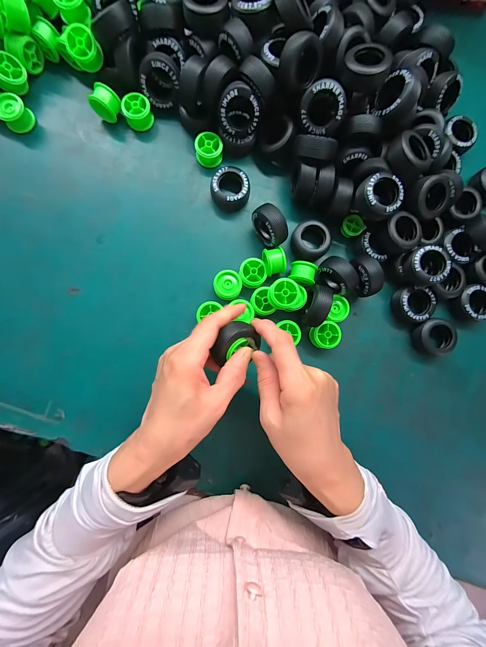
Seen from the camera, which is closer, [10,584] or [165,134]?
[10,584]

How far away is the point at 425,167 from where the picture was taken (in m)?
0.285

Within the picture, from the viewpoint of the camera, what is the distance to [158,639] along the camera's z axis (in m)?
0.160

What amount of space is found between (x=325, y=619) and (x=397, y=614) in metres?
0.122

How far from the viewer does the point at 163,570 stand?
7.73 inches

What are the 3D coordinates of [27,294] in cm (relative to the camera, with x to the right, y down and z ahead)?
(-25.5, -3.4, 30.2)

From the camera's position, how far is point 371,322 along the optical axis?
34.2cm

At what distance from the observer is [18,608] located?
192 millimetres

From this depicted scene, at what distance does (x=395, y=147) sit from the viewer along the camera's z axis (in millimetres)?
282

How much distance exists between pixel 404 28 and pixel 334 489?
1.627 ft

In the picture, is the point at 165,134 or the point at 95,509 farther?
the point at 165,134

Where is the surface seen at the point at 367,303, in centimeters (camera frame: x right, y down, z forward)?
(16.7, -2.7, 34.2)

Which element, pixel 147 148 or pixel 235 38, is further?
pixel 147 148

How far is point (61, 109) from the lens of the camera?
12.94 inches

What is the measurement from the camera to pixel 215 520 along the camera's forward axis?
26.9 cm

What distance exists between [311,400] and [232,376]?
0.069 m

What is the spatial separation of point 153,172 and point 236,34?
0.553 feet

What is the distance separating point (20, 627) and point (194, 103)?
0.518 meters

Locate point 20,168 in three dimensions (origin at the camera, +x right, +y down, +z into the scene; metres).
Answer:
(-0.281, -0.196, 0.322)

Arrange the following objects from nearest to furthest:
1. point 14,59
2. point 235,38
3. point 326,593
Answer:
point 326,593 < point 235,38 < point 14,59

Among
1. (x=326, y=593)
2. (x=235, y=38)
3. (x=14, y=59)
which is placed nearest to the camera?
(x=326, y=593)

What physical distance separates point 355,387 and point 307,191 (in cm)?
25.5

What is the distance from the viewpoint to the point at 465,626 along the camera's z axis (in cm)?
22.2
